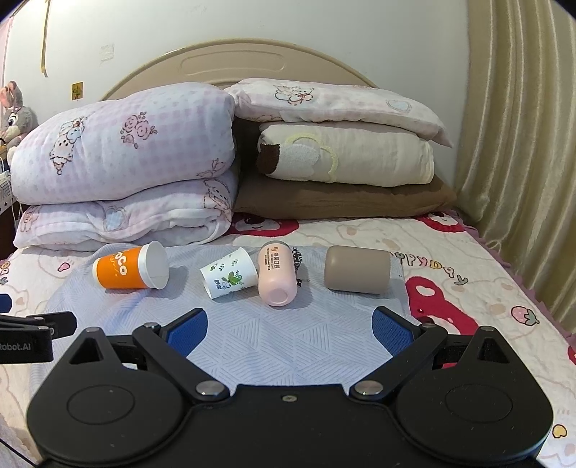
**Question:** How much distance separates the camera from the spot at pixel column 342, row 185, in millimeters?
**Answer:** The camera is 686 mm from the spot at pixel column 342, row 185.

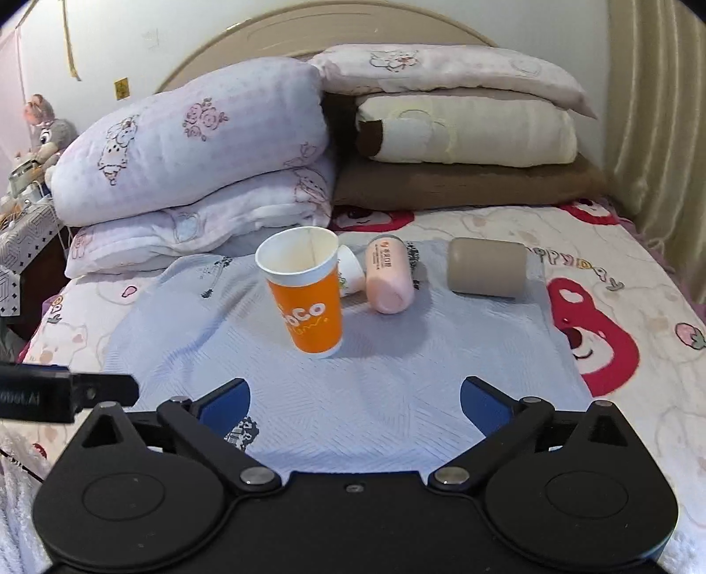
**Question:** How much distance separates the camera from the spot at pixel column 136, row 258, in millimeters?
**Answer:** The camera is 577 mm from the spot at pixel column 136, row 258.

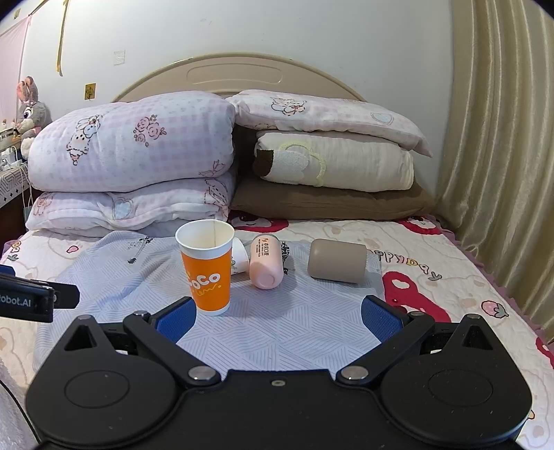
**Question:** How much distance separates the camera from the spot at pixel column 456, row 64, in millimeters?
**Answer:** The camera is 866 mm from the spot at pixel column 456, row 64.

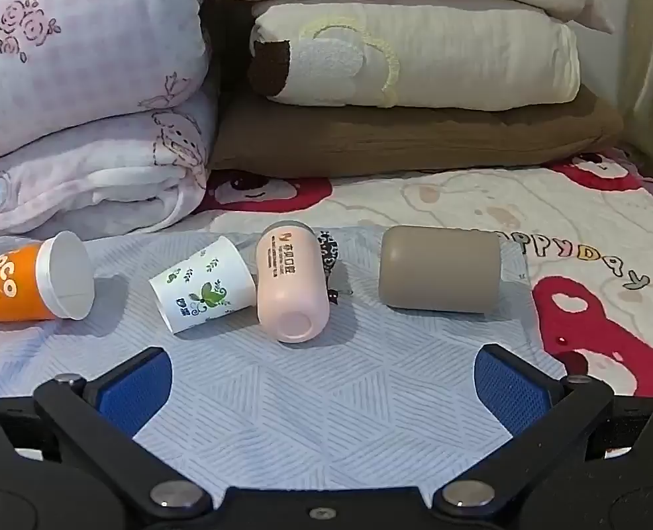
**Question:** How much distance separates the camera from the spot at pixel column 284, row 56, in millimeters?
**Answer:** The camera is 574 mm from the spot at pixel column 284, row 56.

